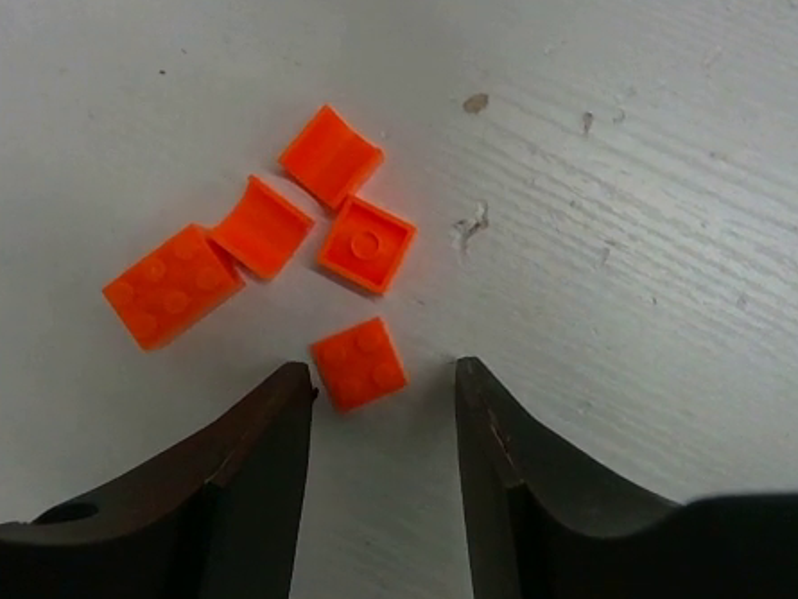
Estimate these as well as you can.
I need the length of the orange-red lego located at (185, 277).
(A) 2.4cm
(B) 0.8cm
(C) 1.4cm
(A) 2.4cm
